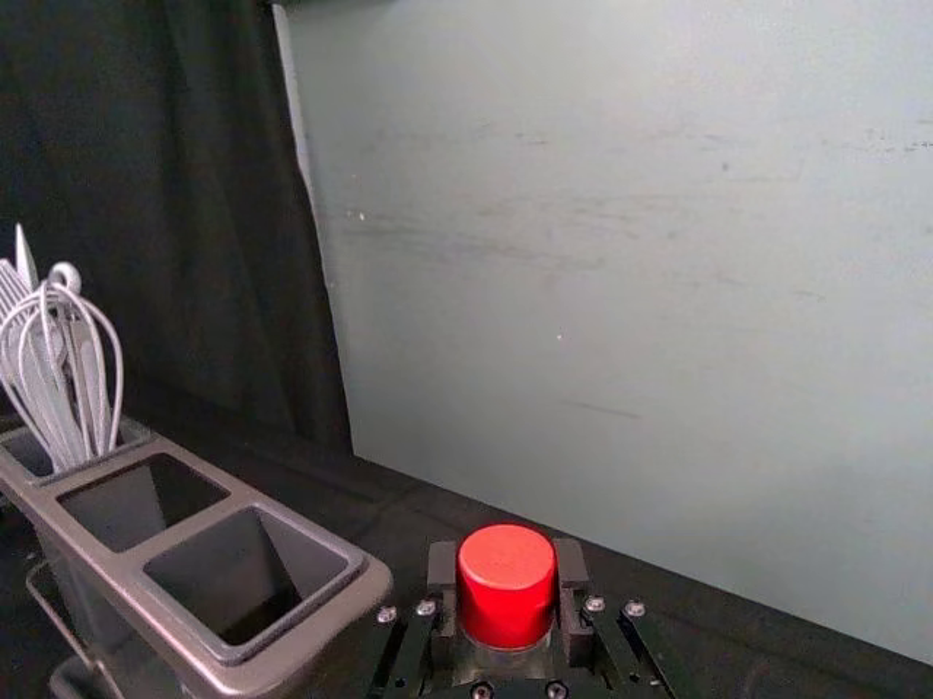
**Question:** Width of the red cap @ 506,567 please. Report lengths in inches. Leave out the unit.
**Answer:** 0.9

**Question:** So how far away from us is the red cap @ 506,567 in this picture? Report lengths in inches. Leave out the unit.
**Answer:** 5.7

